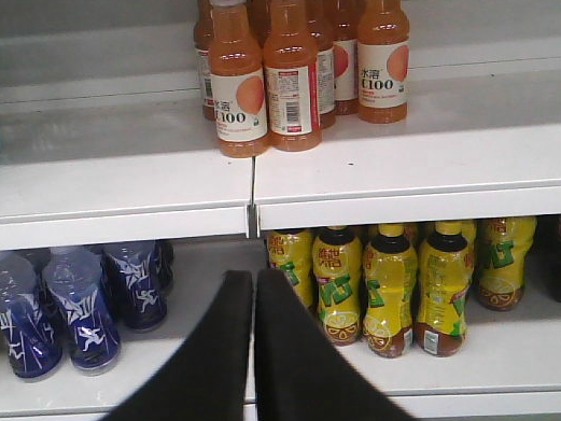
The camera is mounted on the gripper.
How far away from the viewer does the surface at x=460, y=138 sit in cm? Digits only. 64.8
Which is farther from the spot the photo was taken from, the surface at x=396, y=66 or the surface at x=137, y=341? surface at x=137, y=341
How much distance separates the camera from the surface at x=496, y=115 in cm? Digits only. 69.9
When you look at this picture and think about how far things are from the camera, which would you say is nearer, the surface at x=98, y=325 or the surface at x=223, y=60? surface at x=223, y=60
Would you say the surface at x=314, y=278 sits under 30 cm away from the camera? No.
